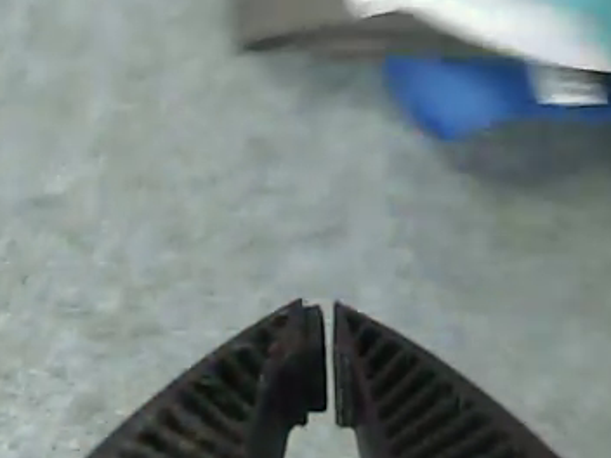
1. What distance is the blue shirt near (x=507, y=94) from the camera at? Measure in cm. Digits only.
19.3
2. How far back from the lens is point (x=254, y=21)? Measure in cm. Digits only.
20.9
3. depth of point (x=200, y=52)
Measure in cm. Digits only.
21.8
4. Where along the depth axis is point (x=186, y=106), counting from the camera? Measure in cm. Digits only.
21.8
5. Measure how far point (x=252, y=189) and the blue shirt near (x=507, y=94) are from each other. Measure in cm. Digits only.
7.4
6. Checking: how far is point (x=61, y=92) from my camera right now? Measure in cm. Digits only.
21.5
